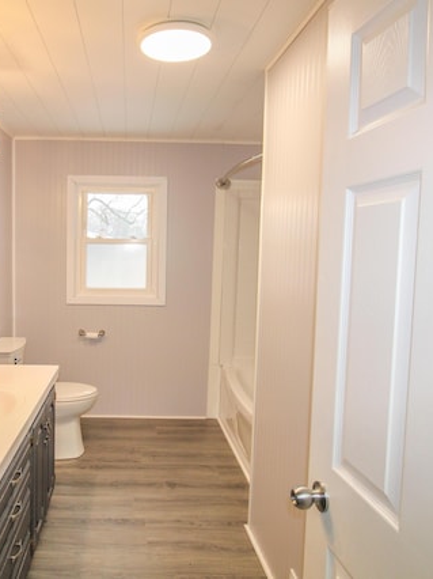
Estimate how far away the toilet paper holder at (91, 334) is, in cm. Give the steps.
Edge pixels: (77, 334), (105, 335)
Physical span ≈ 24.0 cm
Span in pixels = √((105 - 77)² + (335 - 334)²) = 28 px
Focal length ≈ 430 px
Distance from the camera = focal length · physical span / span in pixels = 430 · 24.0 / 28 = 368.6 cm
